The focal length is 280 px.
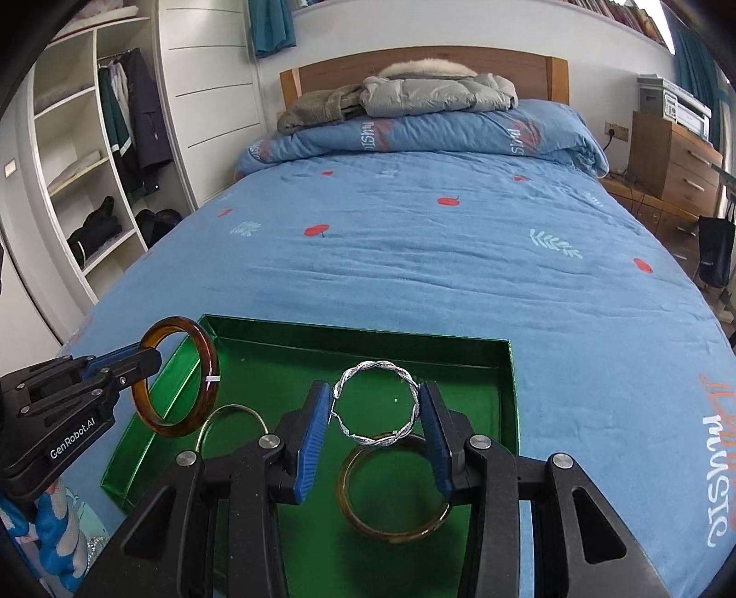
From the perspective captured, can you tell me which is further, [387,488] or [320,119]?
[320,119]

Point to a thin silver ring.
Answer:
(232, 421)

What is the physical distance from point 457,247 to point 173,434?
14.68 inches

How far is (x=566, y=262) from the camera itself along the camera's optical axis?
0.327 meters

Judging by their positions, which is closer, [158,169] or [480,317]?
[480,317]

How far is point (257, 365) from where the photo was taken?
249 mm

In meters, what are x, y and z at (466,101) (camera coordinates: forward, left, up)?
(0.755, -0.324, 0.750)

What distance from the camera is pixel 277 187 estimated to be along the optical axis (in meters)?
0.735

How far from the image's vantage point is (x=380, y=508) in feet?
0.488

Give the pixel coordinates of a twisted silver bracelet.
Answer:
[375,403]

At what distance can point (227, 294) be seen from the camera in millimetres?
348

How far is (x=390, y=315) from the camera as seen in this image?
0.927 ft

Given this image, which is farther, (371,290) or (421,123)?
(421,123)

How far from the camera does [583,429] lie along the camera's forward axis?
0.162 metres

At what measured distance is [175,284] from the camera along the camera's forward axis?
401mm

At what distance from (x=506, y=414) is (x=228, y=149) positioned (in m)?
1.707

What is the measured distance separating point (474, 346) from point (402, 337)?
0.056 meters

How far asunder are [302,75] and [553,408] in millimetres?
1805

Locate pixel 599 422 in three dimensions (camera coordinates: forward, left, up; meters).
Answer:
(0.161, -0.180, -0.087)
